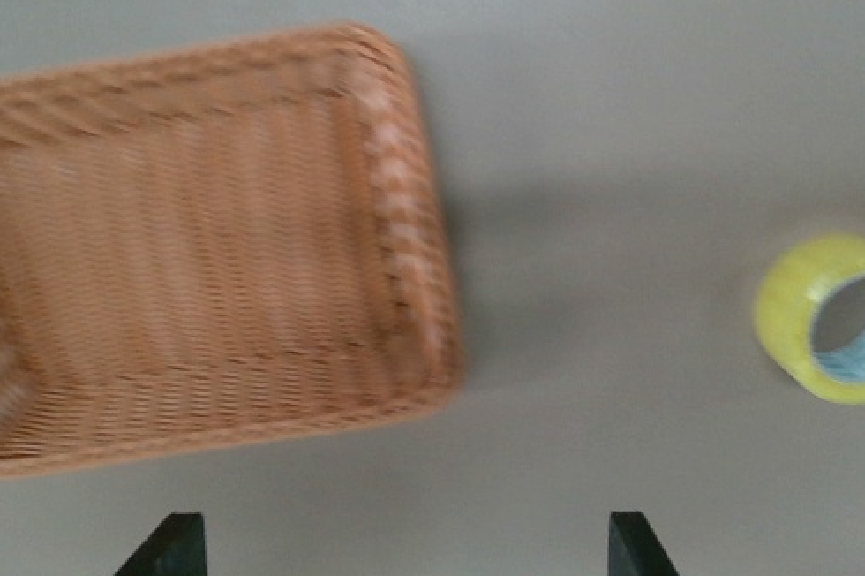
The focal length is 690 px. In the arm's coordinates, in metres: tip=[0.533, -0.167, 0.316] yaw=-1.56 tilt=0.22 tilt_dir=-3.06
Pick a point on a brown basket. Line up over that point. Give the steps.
Brown basket: at (177, 251)
Going straight down, the gripper lands at: (426, 240)
Gap right in the picture ≈ -0.171 m
Gap up in the picture ≈ -0.018 m
Picture right, in the arm's axes = (cos(yaw), sin(yaw)) = (cos(-1.56), sin(-1.56)) = (0.011, -1.000)
Picture up, in the arm's axes = (-sin(yaw), cos(yaw)) = (1.000, 0.011)
Move = gap right * picture right + gap up * picture up = -0.171 * (0.011, -1.000) + (-0.018) * (1.000, 0.011) = (-0.020, 0.171) m
Goal = tip + move = (0.533, -0.167) + (-0.020, 0.171) = (0.513, 0.004) m
Distance to move = sqrt((-0.020)^2 + 0.171^2) = 0.172 m
Lined up before moving (within 0.02 m)? 0.172 >= 0.02, so no
